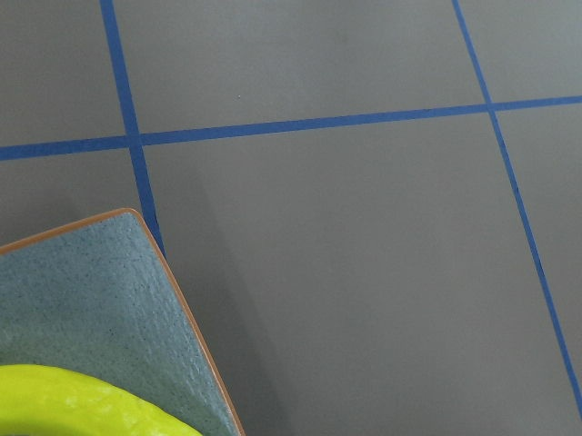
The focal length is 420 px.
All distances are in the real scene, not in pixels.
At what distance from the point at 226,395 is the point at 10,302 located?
0.142m

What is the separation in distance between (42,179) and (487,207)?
0.434 m

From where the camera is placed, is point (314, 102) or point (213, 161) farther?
point (314, 102)

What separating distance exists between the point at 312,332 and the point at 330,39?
292 mm

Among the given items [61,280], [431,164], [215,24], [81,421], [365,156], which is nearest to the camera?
[81,421]

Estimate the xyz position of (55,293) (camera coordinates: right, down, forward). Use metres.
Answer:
(-0.144, 0.046, 0.259)

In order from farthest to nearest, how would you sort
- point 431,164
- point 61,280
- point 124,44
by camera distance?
point 431,164 → point 124,44 → point 61,280

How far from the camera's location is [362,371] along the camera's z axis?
376 millimetres

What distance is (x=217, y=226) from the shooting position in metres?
0.352

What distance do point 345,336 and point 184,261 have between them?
6.16 inches

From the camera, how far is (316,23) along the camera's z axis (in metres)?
0.430

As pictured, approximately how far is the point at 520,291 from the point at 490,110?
0.701ft

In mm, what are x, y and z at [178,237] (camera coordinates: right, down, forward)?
(-90, 14, 338)

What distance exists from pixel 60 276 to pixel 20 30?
0.665 ft

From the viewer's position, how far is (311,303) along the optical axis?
37.0cm

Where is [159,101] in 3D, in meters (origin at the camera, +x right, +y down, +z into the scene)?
(-0.110, -0.099, 0.353)

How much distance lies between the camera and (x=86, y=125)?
0.327m

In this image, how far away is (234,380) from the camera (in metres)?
0.333

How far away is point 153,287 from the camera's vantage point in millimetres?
271

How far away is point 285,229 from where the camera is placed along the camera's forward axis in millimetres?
375

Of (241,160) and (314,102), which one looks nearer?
(241,160)

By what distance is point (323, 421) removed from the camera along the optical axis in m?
0.354

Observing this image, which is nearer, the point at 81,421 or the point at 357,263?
the point at 81,421
